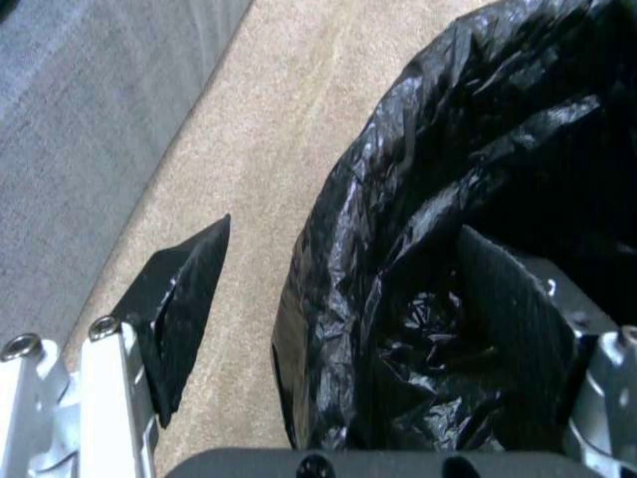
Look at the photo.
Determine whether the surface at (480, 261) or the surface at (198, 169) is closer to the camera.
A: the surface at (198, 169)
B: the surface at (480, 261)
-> B: the surface at (480, 261)
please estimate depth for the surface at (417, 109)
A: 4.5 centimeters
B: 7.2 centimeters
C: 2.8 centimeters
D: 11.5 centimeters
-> D: 11.5 centimeters
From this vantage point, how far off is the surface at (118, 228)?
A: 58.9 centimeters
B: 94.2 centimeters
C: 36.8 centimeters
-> C: 36.8 centimeters
